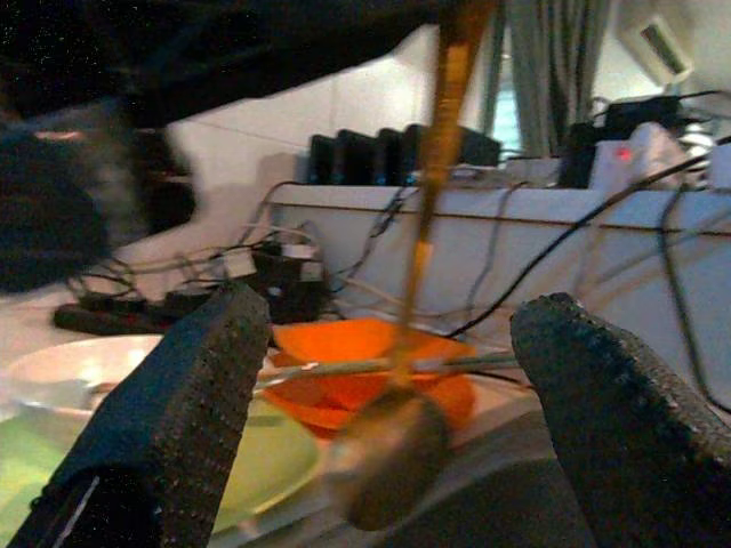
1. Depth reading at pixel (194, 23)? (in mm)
73mm
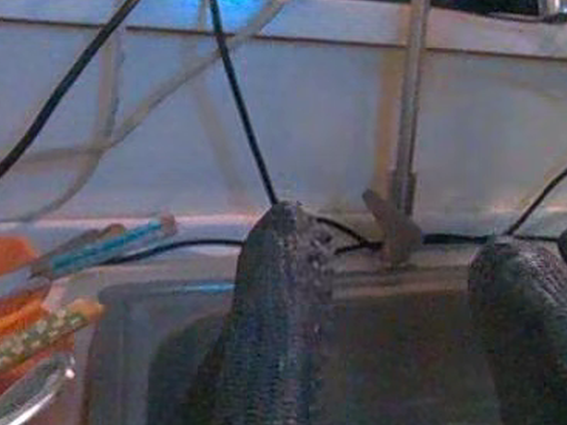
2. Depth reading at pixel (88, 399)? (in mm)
366mm
